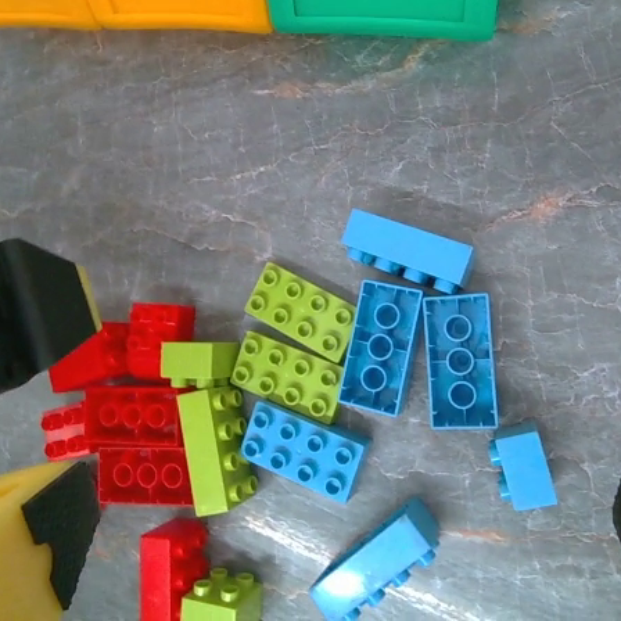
<question>To get to the studded lime brick at column 293, row 305 in this view, which way must the red lego at column 175, row 564 slide, left or right?</question>
<answer>right</answer>
<question>To move away from the red lego at column 175, row 564, should the gripper go up or down in the image?</question>
<answer>up</answer>
<question>Would advancing the gripper 8 cm along its pointing direction leave the fingertips short of the point level with the studded lime brick at column 293, row 305?</question>
<answer>yes</answer>
